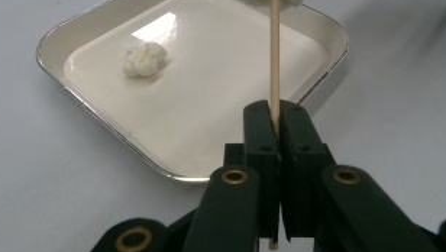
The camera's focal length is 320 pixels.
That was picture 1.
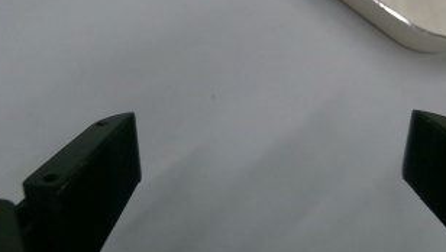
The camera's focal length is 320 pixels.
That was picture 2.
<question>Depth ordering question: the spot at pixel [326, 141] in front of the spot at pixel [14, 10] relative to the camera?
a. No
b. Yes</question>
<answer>b</answer>
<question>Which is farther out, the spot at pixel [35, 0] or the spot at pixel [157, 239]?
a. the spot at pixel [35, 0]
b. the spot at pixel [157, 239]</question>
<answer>a</answer>
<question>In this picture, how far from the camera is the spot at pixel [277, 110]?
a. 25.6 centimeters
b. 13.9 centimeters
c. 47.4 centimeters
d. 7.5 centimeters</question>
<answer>b</answer>
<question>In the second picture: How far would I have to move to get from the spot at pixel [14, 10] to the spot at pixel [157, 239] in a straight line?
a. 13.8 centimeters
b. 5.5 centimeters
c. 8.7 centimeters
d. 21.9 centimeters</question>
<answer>a</answer>
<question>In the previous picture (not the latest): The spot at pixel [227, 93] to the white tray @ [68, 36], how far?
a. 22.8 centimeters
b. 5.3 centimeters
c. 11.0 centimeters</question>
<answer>c</answer>
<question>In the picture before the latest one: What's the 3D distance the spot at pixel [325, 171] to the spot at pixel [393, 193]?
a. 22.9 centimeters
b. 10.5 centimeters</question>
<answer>b</answer>
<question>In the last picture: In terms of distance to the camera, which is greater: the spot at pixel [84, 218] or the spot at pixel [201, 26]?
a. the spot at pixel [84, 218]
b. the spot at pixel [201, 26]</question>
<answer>b</answer>
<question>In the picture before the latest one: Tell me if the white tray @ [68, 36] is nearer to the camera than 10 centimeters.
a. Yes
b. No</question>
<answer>b</answer>
